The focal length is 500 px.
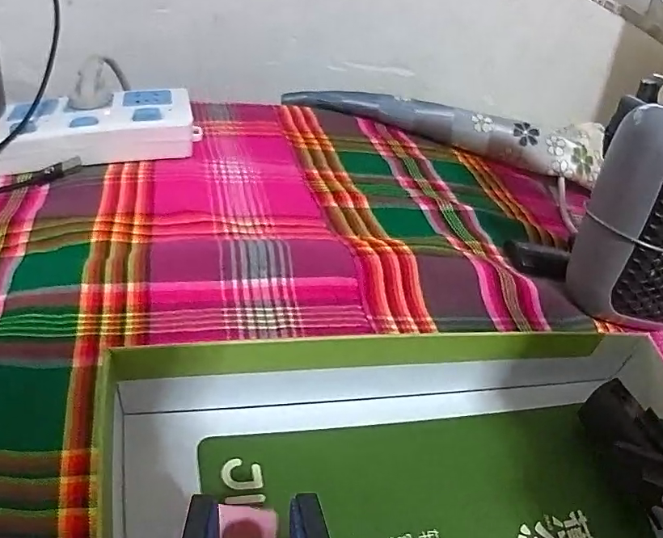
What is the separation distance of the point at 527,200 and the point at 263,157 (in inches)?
8.03

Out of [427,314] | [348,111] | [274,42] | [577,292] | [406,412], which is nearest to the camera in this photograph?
[406,412]

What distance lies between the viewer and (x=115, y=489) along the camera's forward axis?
11.8 cm

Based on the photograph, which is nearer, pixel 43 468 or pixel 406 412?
pixel 43 468

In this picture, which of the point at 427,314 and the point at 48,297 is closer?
the point at 48,297

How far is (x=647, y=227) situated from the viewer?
220mm

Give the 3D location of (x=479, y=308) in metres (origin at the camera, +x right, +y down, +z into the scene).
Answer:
(0.076, 0.018, 0.247)

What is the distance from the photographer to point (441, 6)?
514 millimetres

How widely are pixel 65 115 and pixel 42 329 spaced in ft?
0.592

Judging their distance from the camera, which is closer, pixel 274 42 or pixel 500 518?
pixel 500 518

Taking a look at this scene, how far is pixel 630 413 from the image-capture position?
174mm

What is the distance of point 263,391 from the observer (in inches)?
6.42

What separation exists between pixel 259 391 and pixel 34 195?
19.3 centimetres

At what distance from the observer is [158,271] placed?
0.212 m

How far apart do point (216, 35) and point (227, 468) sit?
17.51 inches

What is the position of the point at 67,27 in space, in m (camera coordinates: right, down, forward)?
(-0.236, -0.251, 0.396)

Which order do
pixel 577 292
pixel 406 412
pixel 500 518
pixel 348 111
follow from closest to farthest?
pixel 500 518
pixel 406 412
pixel 577 292
pixel 348 111

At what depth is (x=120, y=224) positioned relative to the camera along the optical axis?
24.0 cm

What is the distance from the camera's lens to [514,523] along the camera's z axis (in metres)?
0.154

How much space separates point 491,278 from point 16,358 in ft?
0.756

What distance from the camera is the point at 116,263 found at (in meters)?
0.211

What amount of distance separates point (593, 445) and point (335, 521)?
127mm

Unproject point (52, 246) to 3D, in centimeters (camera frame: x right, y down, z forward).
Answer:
(-13.4, -1.6, 21.7)
